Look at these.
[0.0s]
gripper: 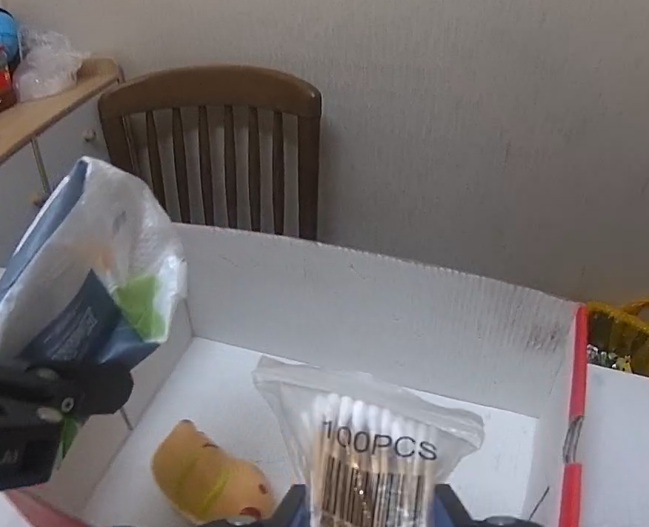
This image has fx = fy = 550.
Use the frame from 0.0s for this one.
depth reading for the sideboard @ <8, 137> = 33.0 in
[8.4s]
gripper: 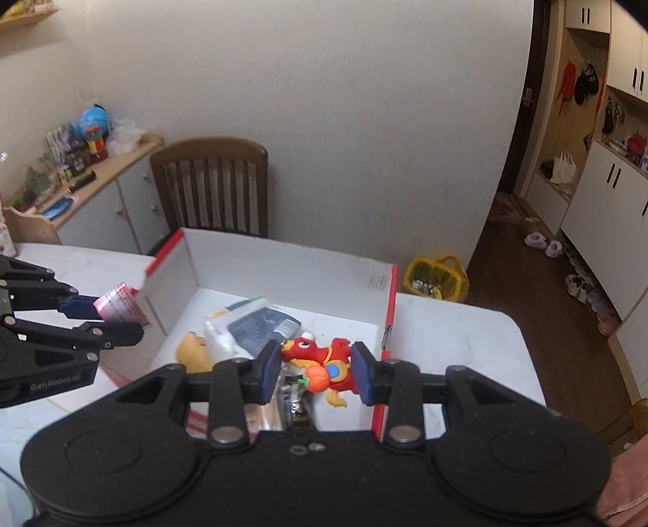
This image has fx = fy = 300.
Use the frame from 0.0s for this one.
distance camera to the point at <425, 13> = 35.8 in
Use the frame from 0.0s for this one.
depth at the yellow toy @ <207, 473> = 11.3 in
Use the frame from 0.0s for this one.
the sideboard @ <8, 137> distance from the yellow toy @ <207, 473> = 32.1 in
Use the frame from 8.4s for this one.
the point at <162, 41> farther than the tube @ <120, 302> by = 20.4 in
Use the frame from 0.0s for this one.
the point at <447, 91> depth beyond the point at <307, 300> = 24.1 in
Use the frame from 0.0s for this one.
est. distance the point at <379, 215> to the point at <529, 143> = 13.9 in
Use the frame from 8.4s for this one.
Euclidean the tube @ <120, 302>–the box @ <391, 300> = 9.7 in
